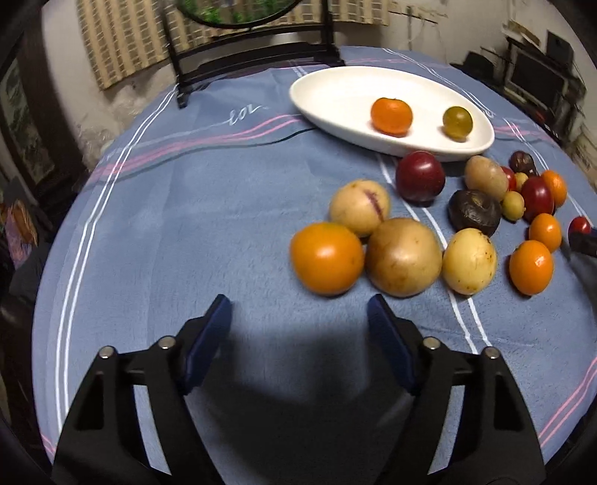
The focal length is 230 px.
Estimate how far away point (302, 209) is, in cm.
16.3
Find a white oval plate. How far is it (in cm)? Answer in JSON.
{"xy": [336, 98], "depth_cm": 26.1}
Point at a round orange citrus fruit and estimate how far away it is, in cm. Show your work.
Pixel: (326, 253)
Endpoints: (318, 222), (336, 294)
Size in the image = √((336 − 318)² + (294 − 222)²) = 74 px
Actual size ≈ 3.7 cm
Distance = focal length × actual size / size in the image = 230 × 3.7 / 74 = 11.5 cm
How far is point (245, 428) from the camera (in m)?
0.08
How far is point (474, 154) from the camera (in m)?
0.15
